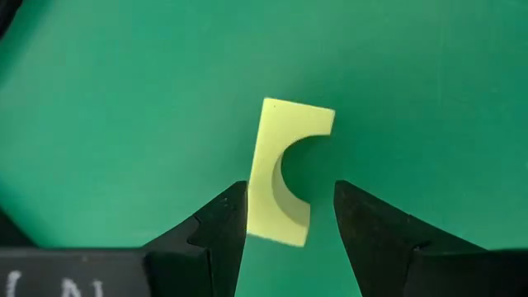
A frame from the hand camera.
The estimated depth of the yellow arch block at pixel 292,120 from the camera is 10.2 centimetres.
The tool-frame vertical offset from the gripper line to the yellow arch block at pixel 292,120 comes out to 3.1 centimetres up.
